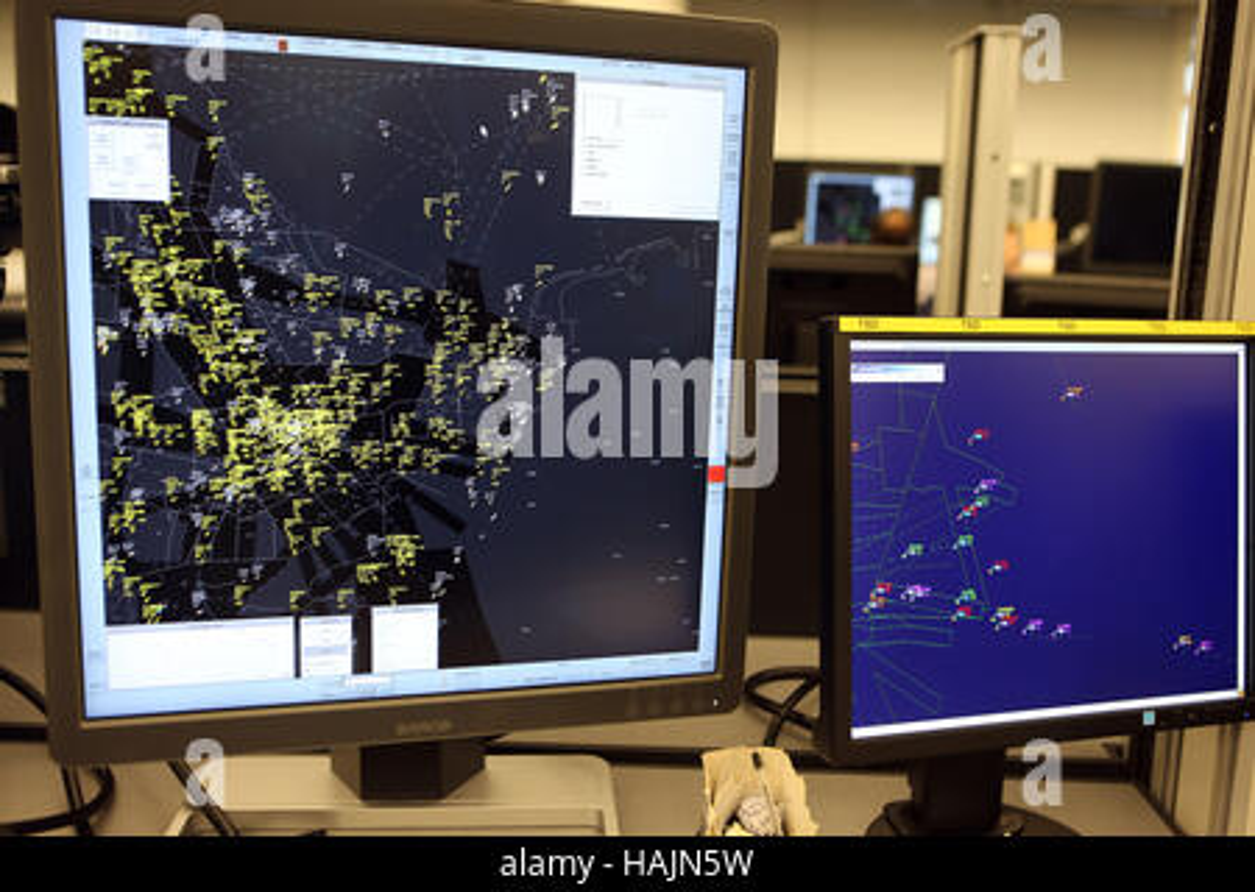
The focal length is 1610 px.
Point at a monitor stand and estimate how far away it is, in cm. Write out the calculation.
Position in the image: (414, 793)
Edges: (179, 809), (609, 793)
Apparent span = √((609 - 179)² + (809 - 793)²) = 430 px
Physical span ≈ 32.9 cm
Distance = focal length × physical span / apparent span = 1610 × 32.9 / 430 = 123.2 cm
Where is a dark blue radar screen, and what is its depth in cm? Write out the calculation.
Position in the image: (386, 366)
Edges: (202, 706), (559, 54)
Apparent span = √((559 - 202)² + (706 - 54)²) = 743 px
Physical span ≈ 52.9 cm
Distance = focal length × physical span / apparent span = 1610 × 52.9 / 743 = 114.6 cm
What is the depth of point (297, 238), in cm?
112.3
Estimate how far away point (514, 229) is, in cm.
115.6
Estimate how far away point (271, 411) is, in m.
1.131
